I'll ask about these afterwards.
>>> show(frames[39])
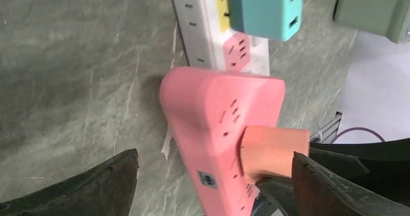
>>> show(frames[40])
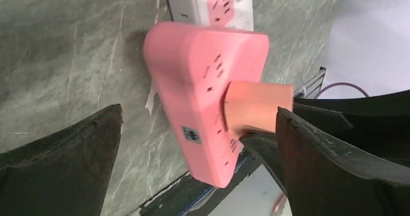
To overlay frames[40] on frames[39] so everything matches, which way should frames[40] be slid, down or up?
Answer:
down
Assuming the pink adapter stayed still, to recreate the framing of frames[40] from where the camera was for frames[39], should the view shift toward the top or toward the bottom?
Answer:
toward the bottom
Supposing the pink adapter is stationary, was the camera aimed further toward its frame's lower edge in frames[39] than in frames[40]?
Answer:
no
